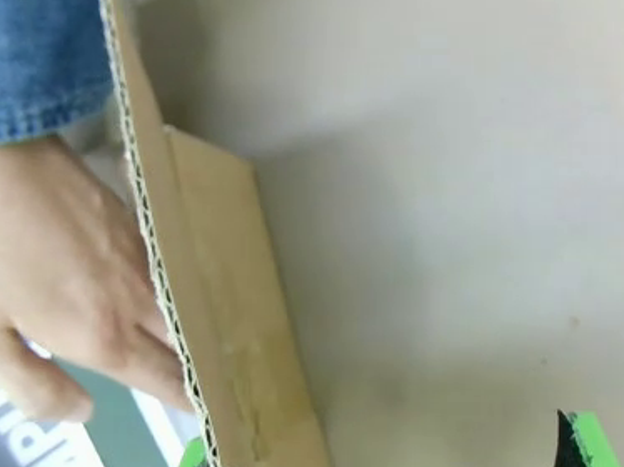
Which one's further back, pixel (57, 25) or pixel (468, 15)? Tell me briefly.
=> Looks like pixel (468, 15).
For this photo, is pixel (40, 55) or pixel (553, 369) closer to the camera? Tell me briefly.
=> Pixel (40, 55) is closer to the camera.
Find out if pixel (306, 202) is farther than 10 cm from the camera
=> yes
Pixel (593, 77) is less than 70 cm from camera, true?
=> yes
What's the spatial distance between pixel (593, 77) and pixel (468, 15)? Tell me briefly.
=> 7.6 cm
